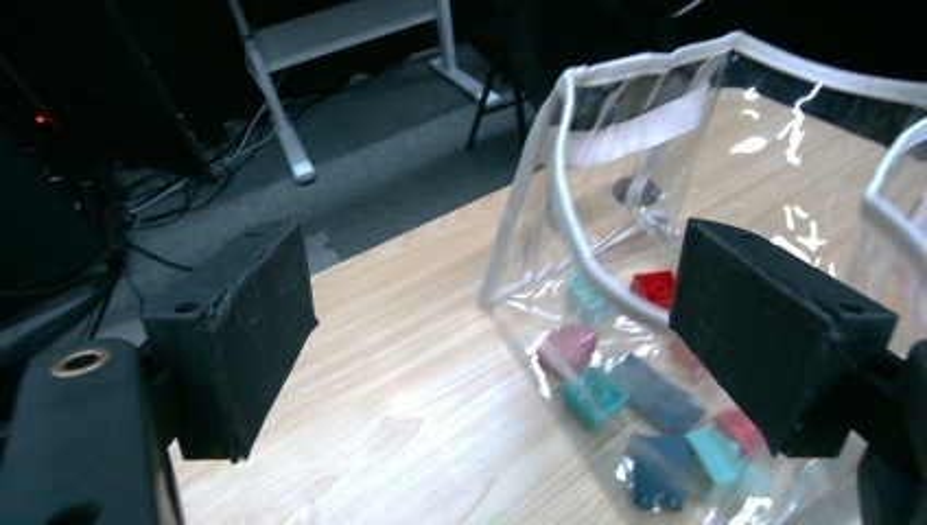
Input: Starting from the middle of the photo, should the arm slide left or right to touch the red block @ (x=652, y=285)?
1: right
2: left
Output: 1
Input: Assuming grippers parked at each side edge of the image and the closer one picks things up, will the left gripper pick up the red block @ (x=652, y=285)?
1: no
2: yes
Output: 1
